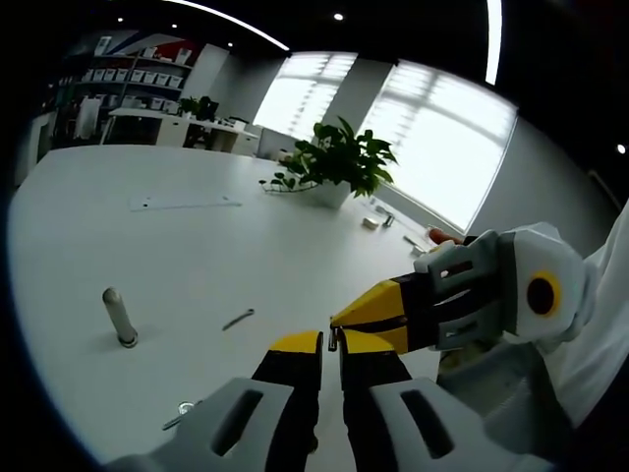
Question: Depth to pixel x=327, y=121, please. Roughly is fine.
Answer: Roughly 2.7m.

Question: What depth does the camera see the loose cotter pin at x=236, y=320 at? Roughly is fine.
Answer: Depth: 0.2m.

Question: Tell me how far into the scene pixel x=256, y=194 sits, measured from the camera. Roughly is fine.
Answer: The camera is 0.6m from pixel x=256, y=194.

